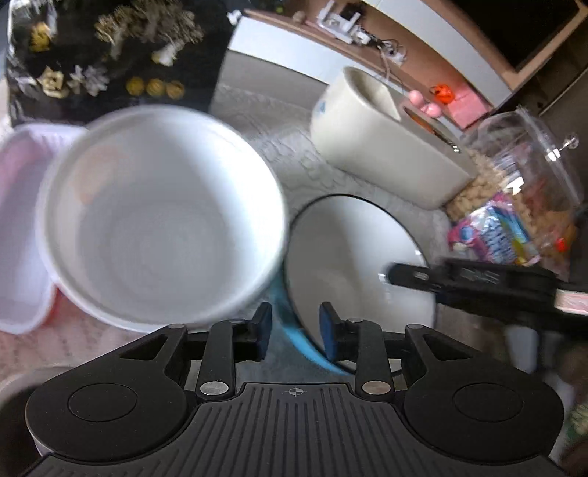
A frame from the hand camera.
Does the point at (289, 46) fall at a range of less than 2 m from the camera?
yes
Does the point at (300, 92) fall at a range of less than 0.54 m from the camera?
no
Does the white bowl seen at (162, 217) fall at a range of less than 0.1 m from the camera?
no
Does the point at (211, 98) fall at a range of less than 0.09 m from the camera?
no
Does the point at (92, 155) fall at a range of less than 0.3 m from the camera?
yes
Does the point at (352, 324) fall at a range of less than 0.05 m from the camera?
no
